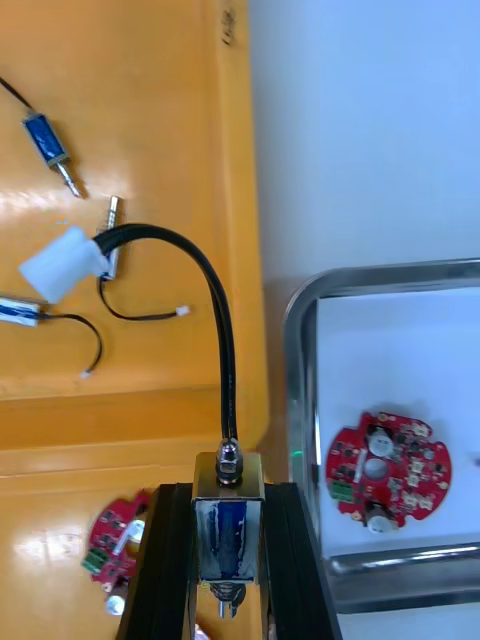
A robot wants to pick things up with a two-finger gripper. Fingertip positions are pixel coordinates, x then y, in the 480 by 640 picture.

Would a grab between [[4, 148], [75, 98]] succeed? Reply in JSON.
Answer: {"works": true}

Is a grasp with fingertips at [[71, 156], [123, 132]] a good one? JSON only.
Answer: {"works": false, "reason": "finger_hits_object"}

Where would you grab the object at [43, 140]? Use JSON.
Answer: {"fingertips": [[35, 172], [87, 146]]}

